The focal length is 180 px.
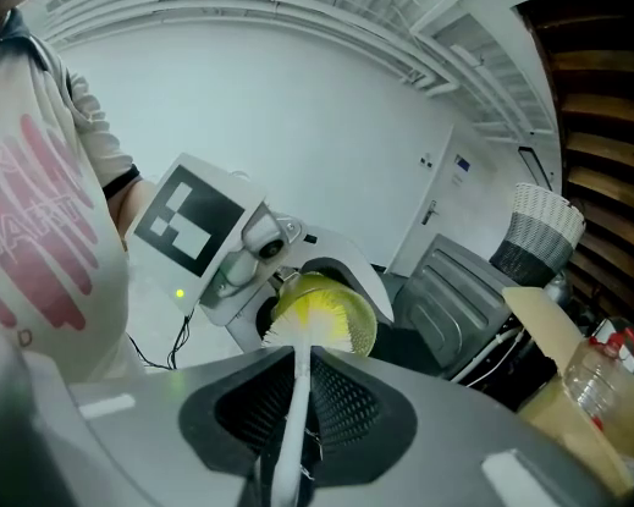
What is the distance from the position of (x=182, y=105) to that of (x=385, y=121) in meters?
2.039

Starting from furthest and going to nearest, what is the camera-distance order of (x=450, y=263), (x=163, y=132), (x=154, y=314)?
(x=163, y=132) → (x=154, y=314) → (x=450, y=263)

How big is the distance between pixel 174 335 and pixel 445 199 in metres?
3.186

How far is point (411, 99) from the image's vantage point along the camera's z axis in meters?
1.568

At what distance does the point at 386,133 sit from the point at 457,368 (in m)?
2.076

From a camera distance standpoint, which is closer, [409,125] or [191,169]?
[191,169]

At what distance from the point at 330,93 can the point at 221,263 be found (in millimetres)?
2074

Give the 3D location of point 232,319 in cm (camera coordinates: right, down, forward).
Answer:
(-6.3, 4.9, 12.5)

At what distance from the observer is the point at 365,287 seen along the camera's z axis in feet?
0.464

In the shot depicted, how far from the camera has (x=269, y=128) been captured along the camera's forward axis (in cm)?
152.2

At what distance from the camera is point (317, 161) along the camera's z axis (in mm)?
1742

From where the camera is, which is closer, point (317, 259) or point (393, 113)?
point (317, 259)

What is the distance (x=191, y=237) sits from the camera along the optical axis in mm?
95

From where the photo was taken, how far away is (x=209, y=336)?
3.597 feet

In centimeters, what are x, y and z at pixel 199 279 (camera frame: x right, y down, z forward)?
(-7.0, 1.5, 9.7)

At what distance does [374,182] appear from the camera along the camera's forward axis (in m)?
1.932

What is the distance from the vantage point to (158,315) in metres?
1.087

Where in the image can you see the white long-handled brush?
(295, 403)
